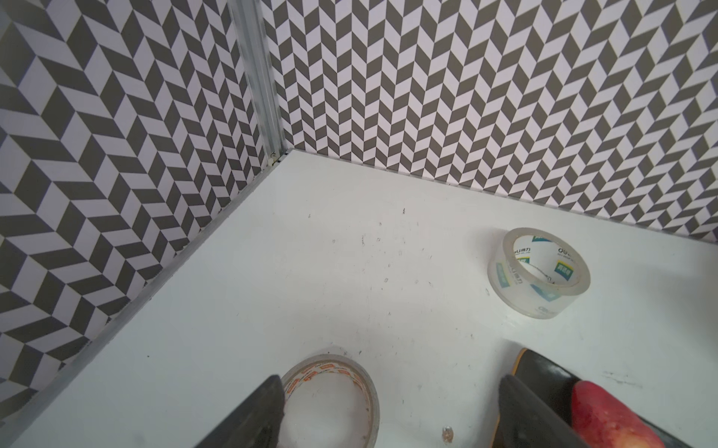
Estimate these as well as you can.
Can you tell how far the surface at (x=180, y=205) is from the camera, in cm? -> 33.9
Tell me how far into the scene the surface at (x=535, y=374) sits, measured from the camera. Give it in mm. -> 251
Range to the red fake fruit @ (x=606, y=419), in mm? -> 203
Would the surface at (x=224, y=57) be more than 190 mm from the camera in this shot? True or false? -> True.
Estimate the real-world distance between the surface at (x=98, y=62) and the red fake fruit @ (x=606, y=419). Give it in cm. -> 52.7
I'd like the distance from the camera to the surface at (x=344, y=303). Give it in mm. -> 295
